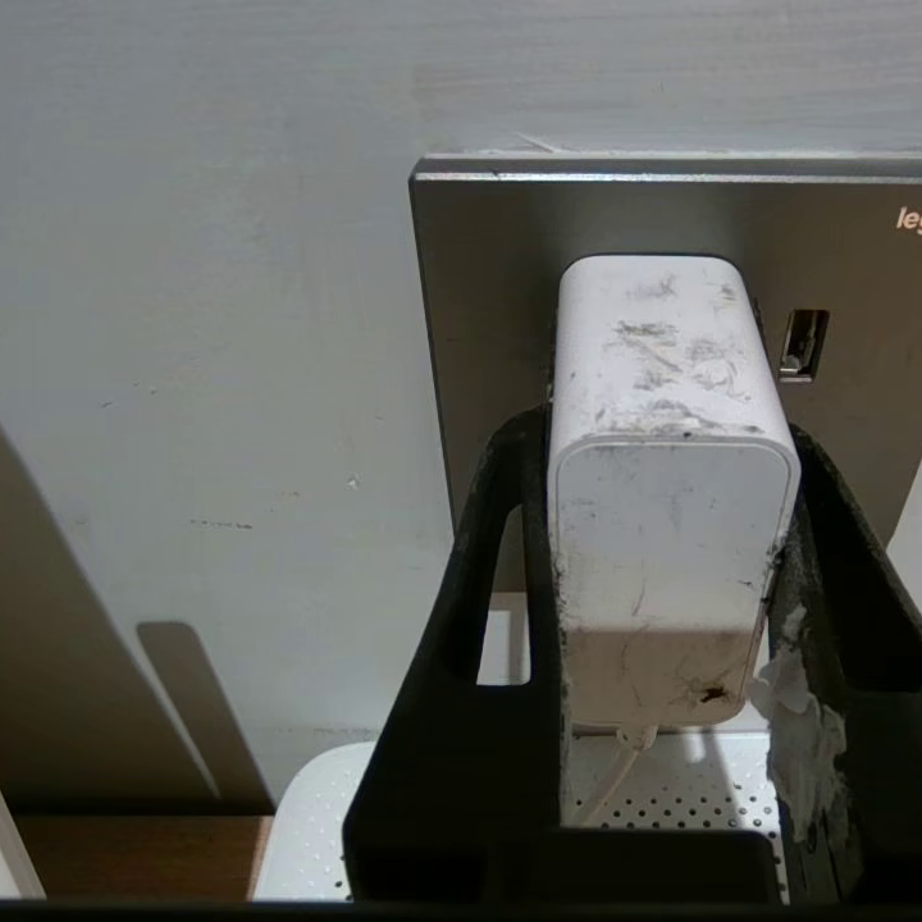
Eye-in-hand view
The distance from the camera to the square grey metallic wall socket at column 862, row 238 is 12 cm.
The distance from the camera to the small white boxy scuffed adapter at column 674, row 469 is 10 cm.
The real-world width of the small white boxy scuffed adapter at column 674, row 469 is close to 3 cm.
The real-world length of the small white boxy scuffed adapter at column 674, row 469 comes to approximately 7 cm.
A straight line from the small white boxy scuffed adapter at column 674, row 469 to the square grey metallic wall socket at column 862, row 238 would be 5 cm long.
